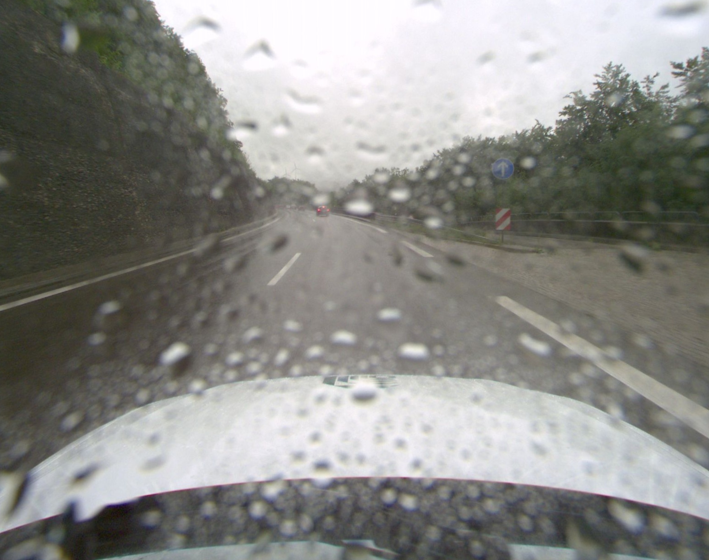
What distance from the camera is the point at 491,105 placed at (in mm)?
14952

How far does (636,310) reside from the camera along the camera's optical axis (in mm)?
6345

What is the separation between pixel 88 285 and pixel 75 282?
0.78 m

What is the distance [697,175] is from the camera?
18.9m

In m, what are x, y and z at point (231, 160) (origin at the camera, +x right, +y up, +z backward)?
(-10.20, 9.82, -35.81)

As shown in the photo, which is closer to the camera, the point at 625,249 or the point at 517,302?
the point at 517,302

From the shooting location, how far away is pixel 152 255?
14409 millimetres

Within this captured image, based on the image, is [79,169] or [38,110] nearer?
[38,110]

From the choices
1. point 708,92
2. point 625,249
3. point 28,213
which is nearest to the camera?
point 28,213

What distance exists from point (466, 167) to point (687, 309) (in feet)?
33.7

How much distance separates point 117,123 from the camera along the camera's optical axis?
15.8 metres

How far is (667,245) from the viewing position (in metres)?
14.9

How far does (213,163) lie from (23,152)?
62.4 feet

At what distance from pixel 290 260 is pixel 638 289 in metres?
8.37

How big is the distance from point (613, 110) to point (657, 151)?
18.1 m

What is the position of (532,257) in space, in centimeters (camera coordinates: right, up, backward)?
(618, 84, -1560)

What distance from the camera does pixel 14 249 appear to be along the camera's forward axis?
9.58 m

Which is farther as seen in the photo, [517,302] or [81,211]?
[81,211]

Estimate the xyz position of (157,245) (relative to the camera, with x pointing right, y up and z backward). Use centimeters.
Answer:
(-729, 134, -1653)

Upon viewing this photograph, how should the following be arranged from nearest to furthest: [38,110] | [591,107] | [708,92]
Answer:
1. [38,110]
2. [708,92]
3. [591,107]

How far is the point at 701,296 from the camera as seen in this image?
24.0 feet

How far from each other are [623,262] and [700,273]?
73.0 inches

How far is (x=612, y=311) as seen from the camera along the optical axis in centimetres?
637
